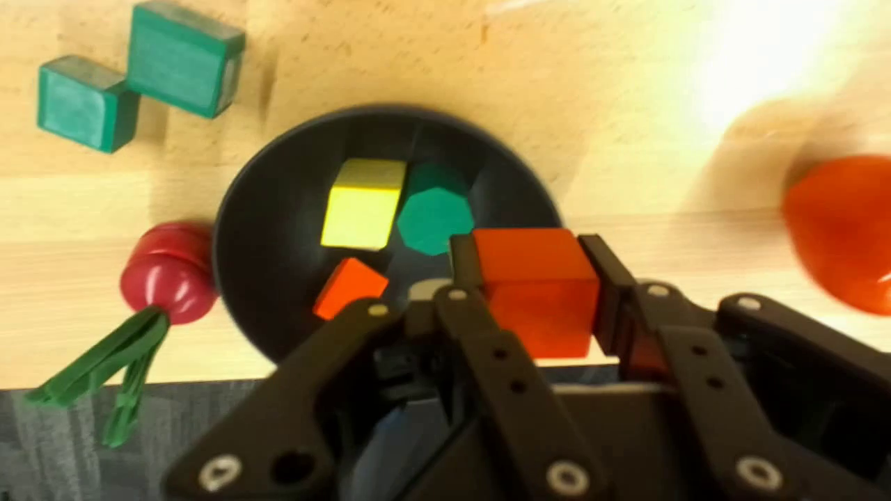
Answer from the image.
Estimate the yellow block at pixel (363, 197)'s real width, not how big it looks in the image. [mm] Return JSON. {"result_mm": 33}
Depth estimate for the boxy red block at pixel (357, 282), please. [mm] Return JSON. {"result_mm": 294}
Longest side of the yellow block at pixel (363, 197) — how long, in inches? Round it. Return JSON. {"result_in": 2}
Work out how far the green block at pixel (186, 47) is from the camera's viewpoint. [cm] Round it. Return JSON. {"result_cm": 23}
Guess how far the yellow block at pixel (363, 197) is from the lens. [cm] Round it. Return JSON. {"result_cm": 25}
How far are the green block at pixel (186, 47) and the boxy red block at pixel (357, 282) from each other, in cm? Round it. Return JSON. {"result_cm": 14}
